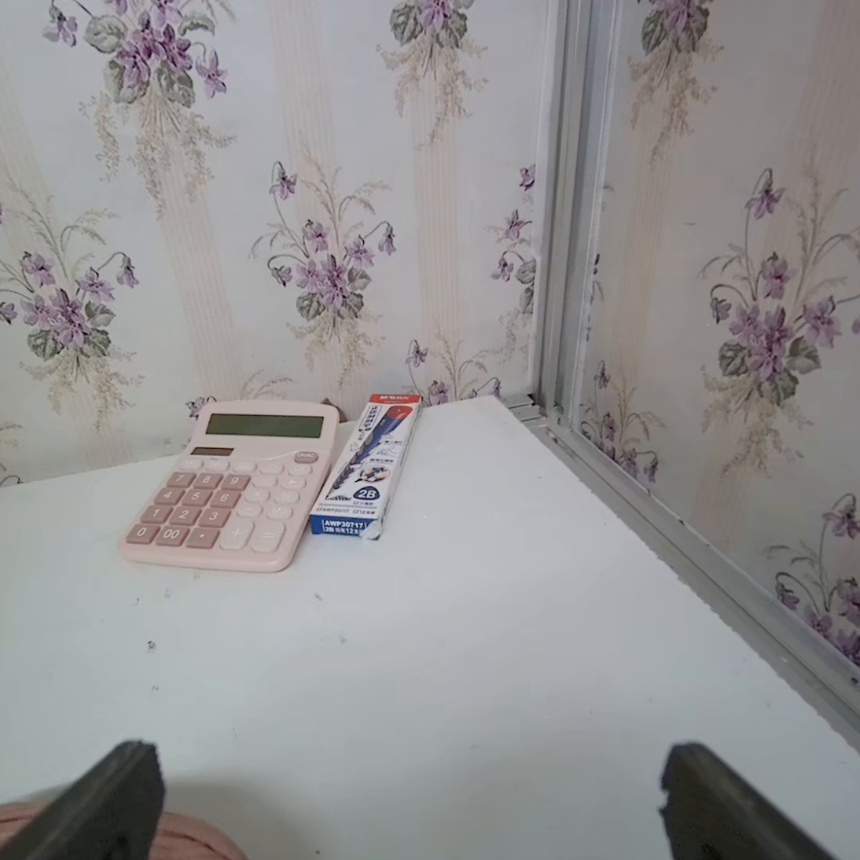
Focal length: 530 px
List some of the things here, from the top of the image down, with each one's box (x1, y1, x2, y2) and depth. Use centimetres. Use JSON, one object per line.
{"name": "pencil box", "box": [311, 395, 421, 539], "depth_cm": 36.5}
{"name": "pink calculator", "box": [118, 401, 338, 571], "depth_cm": 37.0}

